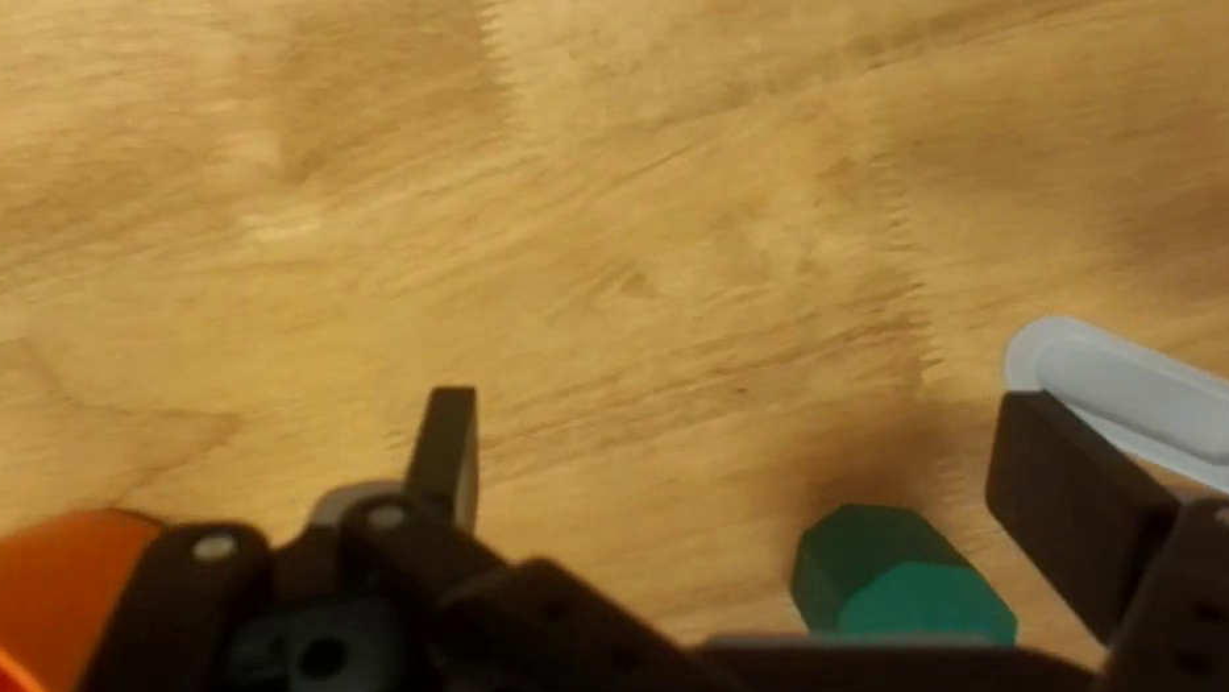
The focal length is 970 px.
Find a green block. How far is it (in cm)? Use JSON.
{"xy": [922, 597], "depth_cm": 20.0}
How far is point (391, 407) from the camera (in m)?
0.238
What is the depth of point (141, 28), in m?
0.230
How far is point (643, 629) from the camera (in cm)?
8.9
